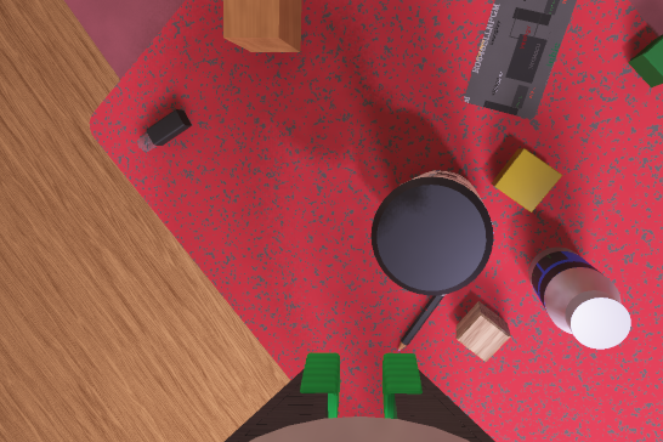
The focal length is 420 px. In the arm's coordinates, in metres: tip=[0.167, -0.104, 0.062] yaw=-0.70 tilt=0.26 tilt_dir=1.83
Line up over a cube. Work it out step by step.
Cube: pixel (482, 332)
Going straight down, the gripper lands at: (403, 277)
Error right in the image ≈ 0.052 m
Error up in the image ≈ -0.068 m
Image right, in the arm's axes = (cos(yaw), sin(yaw)) = (cos(-0.70), sin(-0.70)) = (0.765, -0.644)
Image up, in the arm's axes = (-sin(yaw), cos(yaw)) = (0.644, 0.765)
Move = error right * image right + error up * image up = 0.052 * (0.765, -0.644) + (-0.068) * (0.644, 0.765) = (-0.004, -0.086) m
Goal = tip + move = (0.167, -0.104) + (-0.004, -0.086) = (0.163, -0.190) m
Length of the move = sqrt((-0.004)^2 + (-0.086)^2) = 0.086 m
Lined up to begin with (within 0.02 m)? 0.086 >= 0.02, so no
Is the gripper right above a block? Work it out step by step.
Block: pixel (526, 179)
Going straight down, the gripper lands at: (403, 277)
Error right in the image ≈ 0.074 m
Error up in the image ≈ 0.050 m
Image right, in the arm's axes = (cos(yaw), sin(yaw)) = (cos(-0.70), sin(-0.70)) = (0.765, -0.644)
Image up, in the arm's axes = (-sin(yaw), cos(yaw)) = (0.644, 0.765)
Move = error right * image right + error up * image up = 0.074 * (0.765, -0.644) + 0.050 * (0.644, 0.765) = (0.089, -0.009) m
Goal = tip + move = (0.167, -0.104) + (0.089, -0.009) = (0.256, -0.113) m
Length of the move = sqrt(0.089^2 + (-0.009)^2) = 0.089 m
Lined up (within 0.02 m)? 0.089 >= 0.02, so no
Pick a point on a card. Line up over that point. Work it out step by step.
Card: pixel (519, 47)
Going straight down, the gripper lands at: (403, 277)
Error right in the image ≈ 0.065 m
Error up in the image ≈ 0.143 m
Image right, in the arm's axes = (cos(yaw), sin(yaw)) = (cos(-0.70), sin(-0.70)) = (0.765, -0.644)
Image up, in the arm's axes = (-sin(yaw), cos(yaw)) = (0.644, 0.765)
Move = error right * image right + error up * image up = 0.065 * (0.765, -0.644) + 0.143 * (0.644, 0.765) = (0.142, 0.068) m
Goal = tip + move = (0.167, -0.104) + (0.142, 0.068) = (0.309, -0.036) m
Length of the move = sqrt(0.142^2 + 0.068^2) = 0.157 m
Lined up to begin with (within 0.02 m)? 0.157 >= 0.02, so no
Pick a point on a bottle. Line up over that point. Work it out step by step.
Bottle: pixel (579, 298)
Going straight down, the gripper lands at: (403, 277)
Error right in the image ≈ 0.098 m
Error up in the image ≈ -0.013 m
Image right, in the arm's axes = (cos(yaw), sin(yaw)) = (cos(-0.70), sin(-0.70)) = (0.765, -0.644)
Image up, in the arm's axes = (-sin(yaw), cos(yaw)) = (0.644, 0.765)
Move = error right * image right + error up * image up = 0.098 * (0.765, -0.644) + (-0.013) * (0.644, 0.765) = (0.067, -0.073) m
Goal = tip + move = (0.167, -0.104) + (0.067, -0.073) = (0.234, -0.177) m
Length of the move = sqrt(0.067^2 + (-0.073)^2) = 0.099 m
Lined up to begin with (within 0.02 m)? 0.099 >= 0.02, so no
